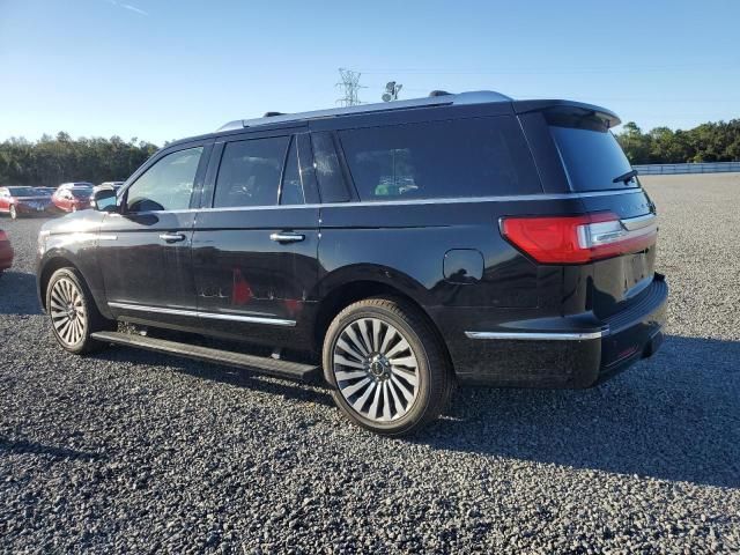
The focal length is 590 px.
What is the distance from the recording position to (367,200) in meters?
3.77

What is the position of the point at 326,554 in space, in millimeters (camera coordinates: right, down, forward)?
(-189, 1208, 2566)

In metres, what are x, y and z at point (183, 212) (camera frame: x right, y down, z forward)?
(-1.49, -0.52, 4.68)

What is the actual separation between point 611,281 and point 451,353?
98 cm

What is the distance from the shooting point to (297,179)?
411cm

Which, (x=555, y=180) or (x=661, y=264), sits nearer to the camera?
(x=555, y=180)

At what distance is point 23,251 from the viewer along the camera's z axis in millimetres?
14250

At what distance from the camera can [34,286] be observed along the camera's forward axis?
31.9 feet

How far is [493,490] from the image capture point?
3.07 metres

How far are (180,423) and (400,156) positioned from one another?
7.55ft

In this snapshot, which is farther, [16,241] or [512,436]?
[16,241]

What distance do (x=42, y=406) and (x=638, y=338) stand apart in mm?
4131

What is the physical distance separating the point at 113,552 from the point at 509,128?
9.55 feet

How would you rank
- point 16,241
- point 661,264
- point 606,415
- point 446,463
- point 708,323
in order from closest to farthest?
point 446,463, point 606,415, point 708,323, point 661,264, point 16,241

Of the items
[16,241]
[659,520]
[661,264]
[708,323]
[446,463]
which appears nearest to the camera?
[659,520]

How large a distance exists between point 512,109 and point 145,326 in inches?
159

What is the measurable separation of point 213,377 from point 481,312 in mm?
2624

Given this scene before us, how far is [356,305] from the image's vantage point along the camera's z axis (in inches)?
149

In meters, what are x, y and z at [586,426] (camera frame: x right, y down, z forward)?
(1.42, 0.97, 3.85)

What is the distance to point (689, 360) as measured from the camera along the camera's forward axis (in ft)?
16.5

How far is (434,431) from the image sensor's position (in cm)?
383

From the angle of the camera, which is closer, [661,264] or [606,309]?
[606,309]

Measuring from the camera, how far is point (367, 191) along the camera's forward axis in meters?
3.80
